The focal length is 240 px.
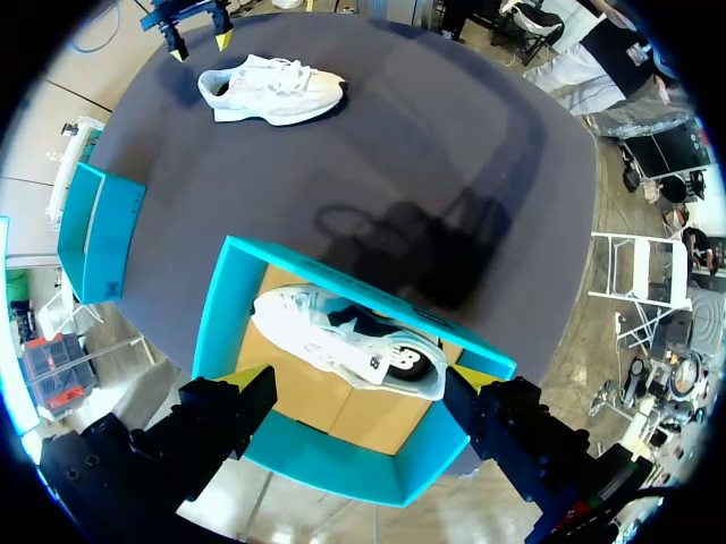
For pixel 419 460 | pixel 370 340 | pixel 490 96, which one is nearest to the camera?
pixel 370 340

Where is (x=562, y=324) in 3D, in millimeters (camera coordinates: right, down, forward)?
(429, 101, 371)

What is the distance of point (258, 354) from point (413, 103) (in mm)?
537

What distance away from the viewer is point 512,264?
1.205 feet

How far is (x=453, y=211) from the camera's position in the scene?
365 mm

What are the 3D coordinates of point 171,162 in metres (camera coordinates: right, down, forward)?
(-0.429, -0.261, 0.369)

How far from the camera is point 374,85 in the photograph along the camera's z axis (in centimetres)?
35.3

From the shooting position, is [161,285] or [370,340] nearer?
[370,340]

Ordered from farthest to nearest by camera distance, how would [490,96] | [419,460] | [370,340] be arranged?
[490,96]
[419,460]
[370,340]

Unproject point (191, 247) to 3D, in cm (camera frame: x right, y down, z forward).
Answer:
(-32.9, -5.8, 37.8)

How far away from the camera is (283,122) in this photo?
1.142 ft

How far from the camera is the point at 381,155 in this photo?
1.189ft

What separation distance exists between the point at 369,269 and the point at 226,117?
1.413ft

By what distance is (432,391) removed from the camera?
10.62 inches

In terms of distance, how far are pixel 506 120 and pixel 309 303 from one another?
1.697 feet

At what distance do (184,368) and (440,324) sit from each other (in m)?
0.520

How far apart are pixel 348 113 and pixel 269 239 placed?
0.266m

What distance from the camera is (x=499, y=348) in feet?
1.233

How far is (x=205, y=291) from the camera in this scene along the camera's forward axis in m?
0.382

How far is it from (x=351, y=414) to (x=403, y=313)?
25.7 cm

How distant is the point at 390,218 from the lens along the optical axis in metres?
0.368

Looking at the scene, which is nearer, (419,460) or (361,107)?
(419,460)

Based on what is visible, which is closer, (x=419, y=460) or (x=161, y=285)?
(x=419, y=460)
